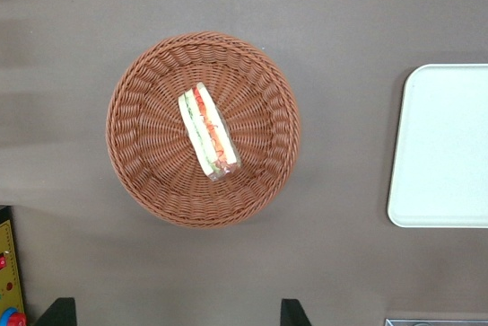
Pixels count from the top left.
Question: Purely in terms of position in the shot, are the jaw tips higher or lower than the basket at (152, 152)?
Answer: In the shot, the jaw tips appear lower than the basket at (152, 152).

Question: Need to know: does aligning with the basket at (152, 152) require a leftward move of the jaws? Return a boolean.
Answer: True

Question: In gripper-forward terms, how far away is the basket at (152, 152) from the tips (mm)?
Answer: About 431 mm along the axis.

